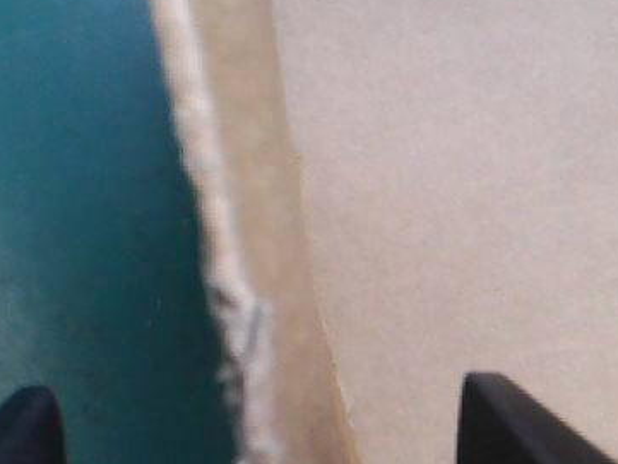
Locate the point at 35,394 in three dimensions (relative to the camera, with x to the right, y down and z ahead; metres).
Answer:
(-0.036, 0.021, 0.109)

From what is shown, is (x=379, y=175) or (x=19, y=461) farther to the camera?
(x=379, y=175)

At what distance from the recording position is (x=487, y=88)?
169 millimetres

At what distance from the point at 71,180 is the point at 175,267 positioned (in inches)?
1.10

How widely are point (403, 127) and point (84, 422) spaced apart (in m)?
0.092

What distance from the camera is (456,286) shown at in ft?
0.580

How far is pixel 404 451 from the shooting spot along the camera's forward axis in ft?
0.603

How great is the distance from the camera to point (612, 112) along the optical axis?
6.71 inches

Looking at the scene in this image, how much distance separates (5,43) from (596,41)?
115 mm

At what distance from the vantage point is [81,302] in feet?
0.575

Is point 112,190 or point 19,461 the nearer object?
point 19,461

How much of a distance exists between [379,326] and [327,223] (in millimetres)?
24

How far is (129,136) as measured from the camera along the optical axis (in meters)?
0.169

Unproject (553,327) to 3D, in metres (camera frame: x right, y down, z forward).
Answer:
(0.050, 0.020, 0.179)

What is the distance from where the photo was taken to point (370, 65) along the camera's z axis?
16.7cm

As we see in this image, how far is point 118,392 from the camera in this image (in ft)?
0.588

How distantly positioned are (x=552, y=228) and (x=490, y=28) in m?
0.042

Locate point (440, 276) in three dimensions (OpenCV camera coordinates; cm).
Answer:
(2.7, 0.9, 17.6)

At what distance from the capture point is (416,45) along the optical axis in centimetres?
16.6

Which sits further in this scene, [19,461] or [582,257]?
[582,257]

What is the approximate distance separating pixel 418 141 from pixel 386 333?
0.133 ft
